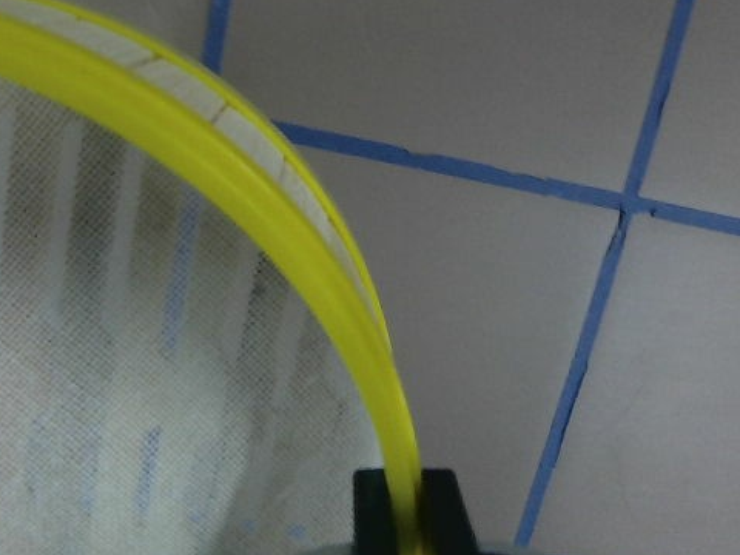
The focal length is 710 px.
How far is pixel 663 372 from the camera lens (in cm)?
44.1

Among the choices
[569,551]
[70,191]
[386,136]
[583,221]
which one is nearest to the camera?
[70,191]

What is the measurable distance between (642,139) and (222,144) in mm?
334

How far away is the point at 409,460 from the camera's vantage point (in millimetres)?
140

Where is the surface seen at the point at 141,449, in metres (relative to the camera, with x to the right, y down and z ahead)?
(-0.057, 0.043, 0.178)

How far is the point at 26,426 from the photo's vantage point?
174 mm

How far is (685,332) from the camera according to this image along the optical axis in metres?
0.434

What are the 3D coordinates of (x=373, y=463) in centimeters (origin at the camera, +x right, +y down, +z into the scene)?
(0.1, 4.4, 17.1)

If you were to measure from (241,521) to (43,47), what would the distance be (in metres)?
0.126

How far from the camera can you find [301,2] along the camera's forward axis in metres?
0.351

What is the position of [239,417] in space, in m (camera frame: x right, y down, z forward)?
(-0.032, 0.034, 0.175)

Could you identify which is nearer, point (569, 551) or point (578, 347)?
point (578, 347)

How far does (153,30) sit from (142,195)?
22.7cm

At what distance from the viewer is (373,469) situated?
16.0 centimetres

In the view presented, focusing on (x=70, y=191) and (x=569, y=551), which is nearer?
(x=70, y=191)

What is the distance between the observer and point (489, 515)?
46.1 centimetres

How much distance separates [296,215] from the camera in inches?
4.67

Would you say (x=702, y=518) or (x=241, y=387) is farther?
(x=702, y=518)

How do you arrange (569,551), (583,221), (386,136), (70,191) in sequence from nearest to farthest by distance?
1. (70,191)
2. (386,136)
3. (583,221)
4. (569,551)

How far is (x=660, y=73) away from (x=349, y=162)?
0.574 ft

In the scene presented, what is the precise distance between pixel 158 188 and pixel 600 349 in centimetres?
33.9

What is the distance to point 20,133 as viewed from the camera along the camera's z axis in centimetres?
14.6

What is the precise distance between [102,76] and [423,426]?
35.4cm
